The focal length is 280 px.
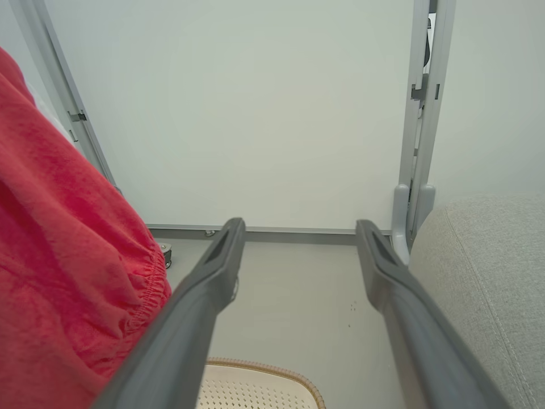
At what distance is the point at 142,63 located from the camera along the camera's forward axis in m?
0.778

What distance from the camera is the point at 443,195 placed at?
0.741 m

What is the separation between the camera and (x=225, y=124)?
2.645 ft

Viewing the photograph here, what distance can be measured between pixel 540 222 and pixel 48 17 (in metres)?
1.203

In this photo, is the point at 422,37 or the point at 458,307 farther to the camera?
the point at 422,37

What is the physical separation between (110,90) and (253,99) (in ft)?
1.446

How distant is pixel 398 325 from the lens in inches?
2.67

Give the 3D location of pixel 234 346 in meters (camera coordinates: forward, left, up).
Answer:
(0.667, 0.090, -0.337)

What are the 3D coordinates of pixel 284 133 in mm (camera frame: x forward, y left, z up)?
(777, -33, 199)

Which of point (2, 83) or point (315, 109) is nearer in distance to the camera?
point (2, 83)

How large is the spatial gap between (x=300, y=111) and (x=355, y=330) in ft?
1.864

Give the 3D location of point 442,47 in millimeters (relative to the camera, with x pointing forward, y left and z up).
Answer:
(590, -381, 352)

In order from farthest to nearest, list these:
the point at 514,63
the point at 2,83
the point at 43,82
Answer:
the point at 43,82, the point at 514,63, the point at 2,83

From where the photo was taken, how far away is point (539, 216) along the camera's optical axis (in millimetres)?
369

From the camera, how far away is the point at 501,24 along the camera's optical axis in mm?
539

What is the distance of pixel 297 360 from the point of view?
1.996 feet

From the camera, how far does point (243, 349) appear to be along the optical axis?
65.5cm

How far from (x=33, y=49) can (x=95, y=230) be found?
2.753 feet

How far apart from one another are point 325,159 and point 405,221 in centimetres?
30.0

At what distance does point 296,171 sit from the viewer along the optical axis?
2.701ft

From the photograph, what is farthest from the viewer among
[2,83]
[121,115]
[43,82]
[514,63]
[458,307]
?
[121,115]

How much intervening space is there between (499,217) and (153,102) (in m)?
0.873
